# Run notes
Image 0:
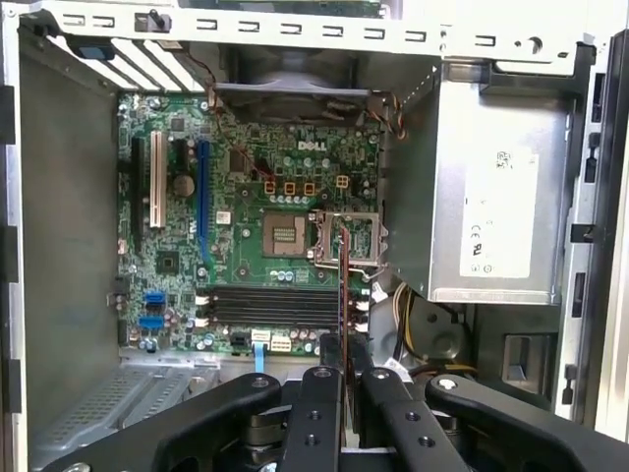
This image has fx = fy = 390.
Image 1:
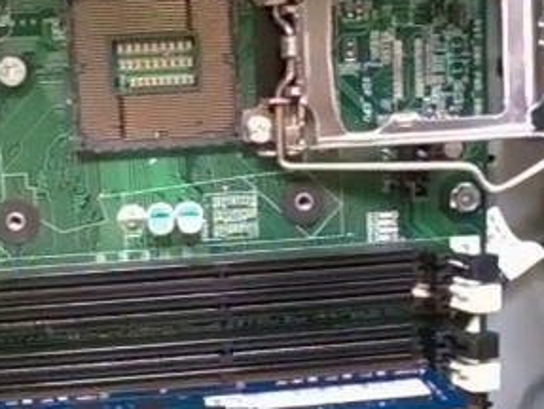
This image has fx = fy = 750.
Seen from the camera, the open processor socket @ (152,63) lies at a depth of 0.186 m.
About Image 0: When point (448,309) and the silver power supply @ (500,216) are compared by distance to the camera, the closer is the silver power supply @ (500,216).
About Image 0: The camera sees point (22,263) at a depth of 0.216 m.
